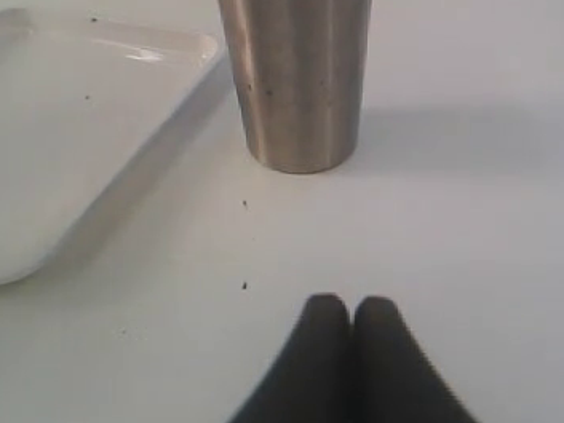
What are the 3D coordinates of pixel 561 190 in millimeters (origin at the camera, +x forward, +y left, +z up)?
(394, -143, 10)

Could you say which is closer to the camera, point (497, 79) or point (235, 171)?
point (235, 171)

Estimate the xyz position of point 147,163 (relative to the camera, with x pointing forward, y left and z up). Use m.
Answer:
(0.430, 0.072, 0.026)

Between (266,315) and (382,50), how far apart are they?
0.25 metres

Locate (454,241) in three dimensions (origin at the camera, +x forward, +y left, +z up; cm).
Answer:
(36.8, -8.1, -1.4)

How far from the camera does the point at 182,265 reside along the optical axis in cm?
36.6

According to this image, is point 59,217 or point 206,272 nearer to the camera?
point 206,272

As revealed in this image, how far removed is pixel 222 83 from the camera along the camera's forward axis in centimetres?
49.5

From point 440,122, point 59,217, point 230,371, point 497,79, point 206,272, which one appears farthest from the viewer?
point 497,79

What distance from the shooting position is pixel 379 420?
85 millimetres

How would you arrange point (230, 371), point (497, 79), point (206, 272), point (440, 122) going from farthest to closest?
point (497, 79) > point (440, 122) > point (206, 272) > point (230, 371)

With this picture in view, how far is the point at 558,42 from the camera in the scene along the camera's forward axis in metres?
0.52

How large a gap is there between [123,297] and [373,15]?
31.1 cm

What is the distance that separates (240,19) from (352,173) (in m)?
0.11

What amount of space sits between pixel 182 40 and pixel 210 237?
194 millimetres

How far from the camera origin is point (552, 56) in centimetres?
50.6

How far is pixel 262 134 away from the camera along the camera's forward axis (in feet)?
1.32

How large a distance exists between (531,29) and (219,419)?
37.1cm

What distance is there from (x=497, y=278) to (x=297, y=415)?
0.920 ft

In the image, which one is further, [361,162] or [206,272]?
[361,162]

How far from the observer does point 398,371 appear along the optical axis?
0.309ft

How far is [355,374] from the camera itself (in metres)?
0.09

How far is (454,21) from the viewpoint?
0.55 metres
